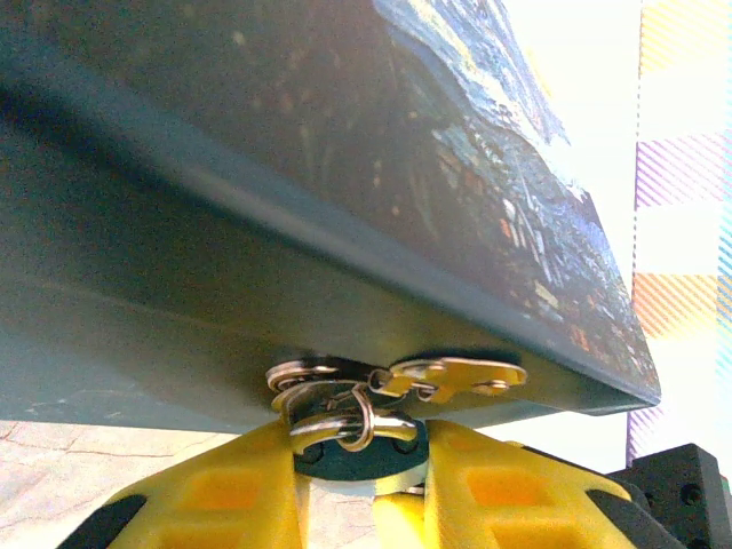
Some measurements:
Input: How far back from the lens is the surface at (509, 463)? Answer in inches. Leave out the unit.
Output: 2.8
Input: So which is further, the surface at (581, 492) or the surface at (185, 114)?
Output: surface at (581, 492)
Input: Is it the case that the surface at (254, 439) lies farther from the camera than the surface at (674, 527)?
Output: No.
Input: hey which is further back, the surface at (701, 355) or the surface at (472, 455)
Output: surface at (701, 355)
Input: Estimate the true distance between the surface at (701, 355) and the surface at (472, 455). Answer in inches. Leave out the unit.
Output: 24.8
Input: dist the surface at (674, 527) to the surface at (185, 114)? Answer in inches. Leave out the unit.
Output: 6.8
